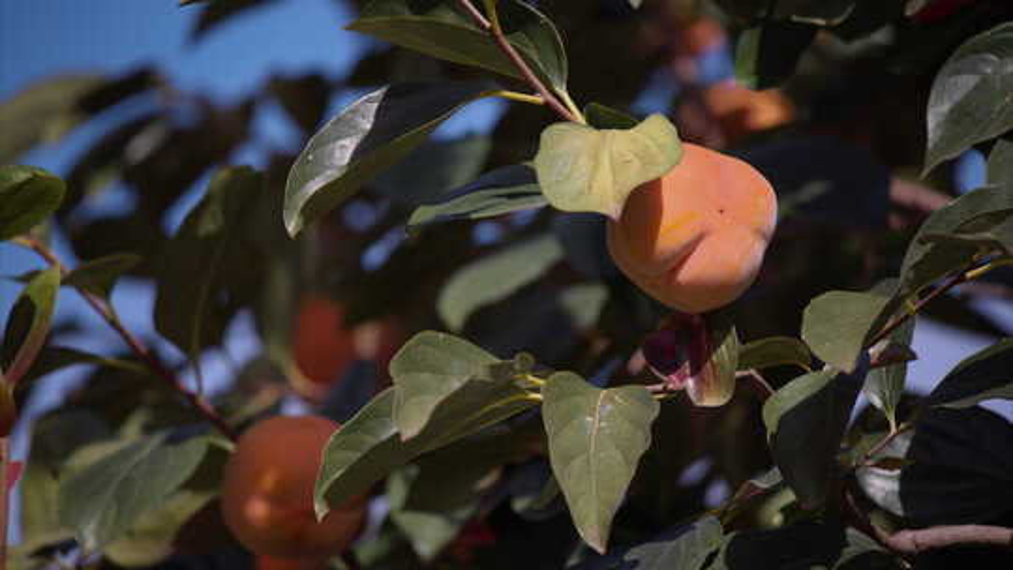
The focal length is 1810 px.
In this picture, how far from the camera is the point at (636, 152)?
approximately 71.0 centimetres
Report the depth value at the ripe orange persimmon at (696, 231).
approximately 73.7 centimetres
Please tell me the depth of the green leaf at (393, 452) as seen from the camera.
approximately 76.6 centimetres
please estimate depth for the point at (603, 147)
approximately 72.1 centimetres
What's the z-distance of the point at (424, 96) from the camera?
approximately 79.2 centimetres
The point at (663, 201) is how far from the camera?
approximately 73.8 centimetres
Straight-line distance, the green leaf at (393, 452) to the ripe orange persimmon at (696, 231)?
approximately 15.9 centimetres
